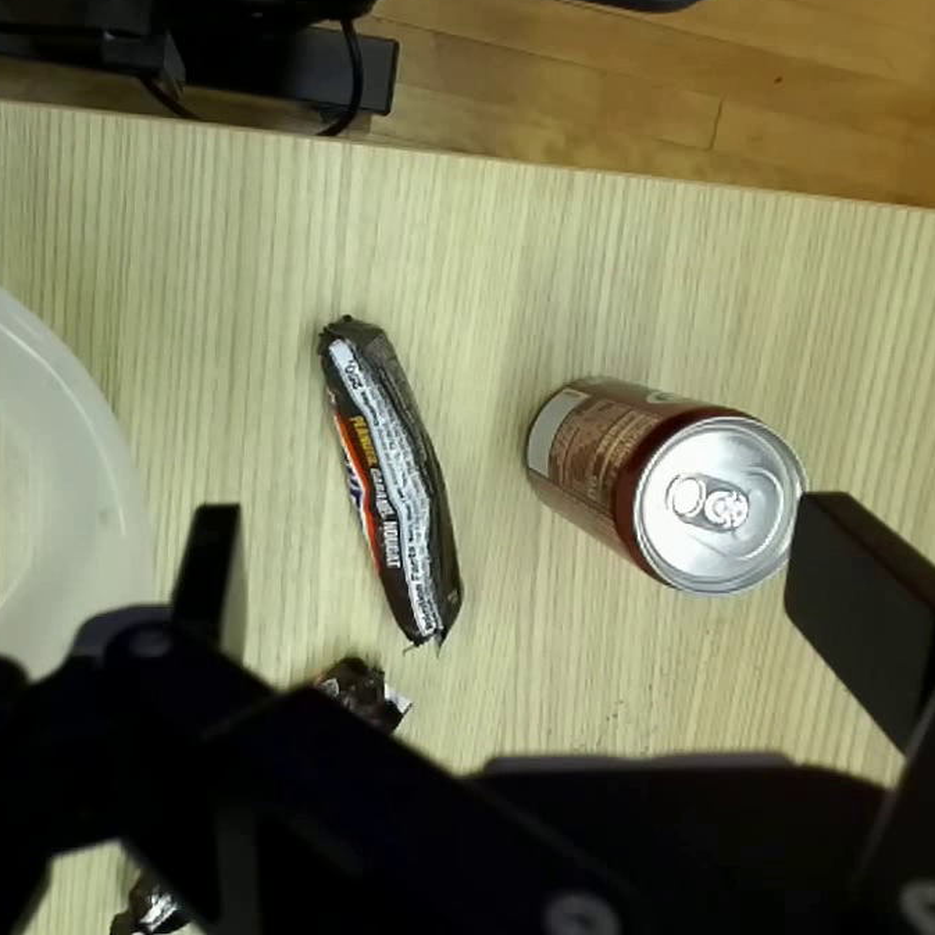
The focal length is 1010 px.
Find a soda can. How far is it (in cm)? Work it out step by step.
Pixel: (660, 467)
Endpoints: (639, 565), (683, 397)
Apparent span = sqrt((683 - 639)^2 + (565 - 397)^2) = 174 px
Real span ≈ 5.2 cm
Distance = focal length * real span / apparent span = 1010 * 5.2 / 174 = 30.2 cm
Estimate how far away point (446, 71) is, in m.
1.074
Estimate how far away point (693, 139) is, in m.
1.116
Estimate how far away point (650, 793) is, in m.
0.090
